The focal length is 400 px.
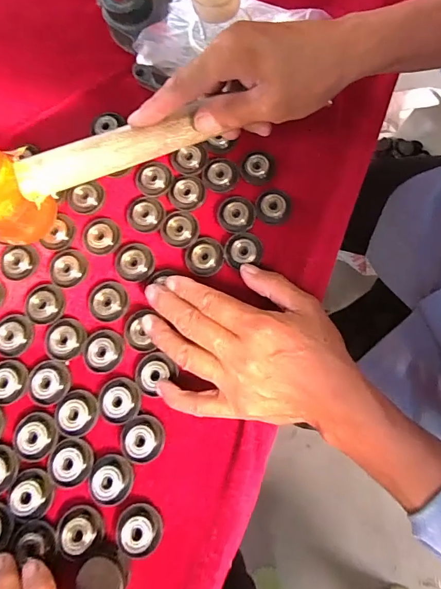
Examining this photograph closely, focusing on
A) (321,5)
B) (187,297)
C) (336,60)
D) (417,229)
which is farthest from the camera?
(417,229)

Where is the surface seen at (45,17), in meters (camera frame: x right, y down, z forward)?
(-0.187, -0.296, 0.402)

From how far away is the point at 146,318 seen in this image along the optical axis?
1.123ft

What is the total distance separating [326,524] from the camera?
107.1 cm

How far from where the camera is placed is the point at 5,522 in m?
0.37

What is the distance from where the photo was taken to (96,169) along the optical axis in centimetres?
29.1

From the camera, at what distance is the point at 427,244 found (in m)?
0.49

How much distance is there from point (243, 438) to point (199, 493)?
0.162 feet

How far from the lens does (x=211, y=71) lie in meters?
0.24

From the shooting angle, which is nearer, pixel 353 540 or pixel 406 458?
pixel 406 458

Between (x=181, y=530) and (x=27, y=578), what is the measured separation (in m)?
0.10

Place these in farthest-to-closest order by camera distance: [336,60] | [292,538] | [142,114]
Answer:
[292,538], [142,114], [336,60]

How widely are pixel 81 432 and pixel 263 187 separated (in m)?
0.24

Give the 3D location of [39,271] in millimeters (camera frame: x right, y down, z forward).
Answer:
(-155, -27, 381)

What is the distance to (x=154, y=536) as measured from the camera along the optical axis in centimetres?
34.5

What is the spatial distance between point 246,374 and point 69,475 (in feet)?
0.52

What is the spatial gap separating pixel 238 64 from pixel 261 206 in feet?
0.45

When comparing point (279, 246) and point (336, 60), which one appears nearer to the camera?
point (336, 60)

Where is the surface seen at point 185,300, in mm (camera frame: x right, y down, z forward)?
(-25, 0, 327)

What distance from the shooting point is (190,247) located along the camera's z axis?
0.36m

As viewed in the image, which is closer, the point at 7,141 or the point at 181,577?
the point at 181,577

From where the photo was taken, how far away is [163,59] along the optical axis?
329 mm

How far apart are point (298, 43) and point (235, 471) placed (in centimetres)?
30.6
